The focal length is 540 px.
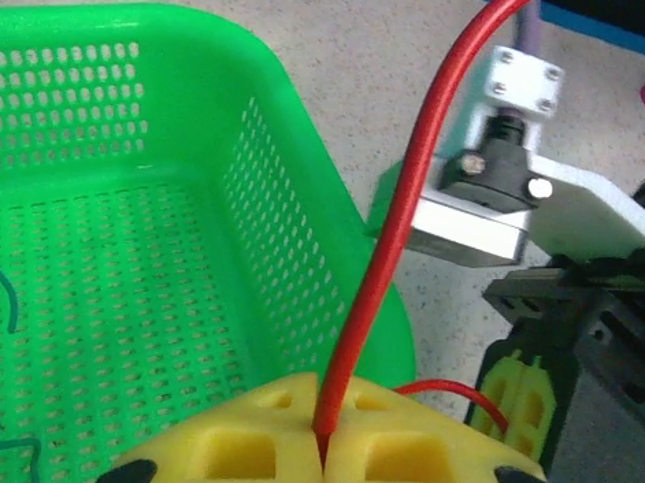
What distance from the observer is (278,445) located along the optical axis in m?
0.071

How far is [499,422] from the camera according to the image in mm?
159

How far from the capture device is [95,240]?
11.68 inches

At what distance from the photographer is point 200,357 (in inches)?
10.54

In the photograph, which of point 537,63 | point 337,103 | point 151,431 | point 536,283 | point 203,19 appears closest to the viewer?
point 537,63

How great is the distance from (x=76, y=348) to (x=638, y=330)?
0.237 meters

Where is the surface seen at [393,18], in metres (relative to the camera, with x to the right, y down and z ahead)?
(0.068, -0.212, 0.494)

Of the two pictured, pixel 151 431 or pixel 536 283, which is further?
pixel 151 431

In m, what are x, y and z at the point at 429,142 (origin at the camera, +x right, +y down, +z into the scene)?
(0.013, -0.012, 0.066)

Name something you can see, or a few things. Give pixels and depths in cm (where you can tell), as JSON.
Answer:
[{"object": "red cable", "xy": [426, 145]}, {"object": "green basket", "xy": [84, 36], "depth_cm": 26.6}]

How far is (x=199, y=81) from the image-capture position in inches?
11.43

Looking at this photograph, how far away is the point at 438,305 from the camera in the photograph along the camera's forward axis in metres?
0.315

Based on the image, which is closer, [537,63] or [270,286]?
[537,63]

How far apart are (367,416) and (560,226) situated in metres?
0.110

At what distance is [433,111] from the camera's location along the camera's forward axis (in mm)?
66

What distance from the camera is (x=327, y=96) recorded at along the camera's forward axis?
1.344 feet

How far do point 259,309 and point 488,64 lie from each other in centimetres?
17.7
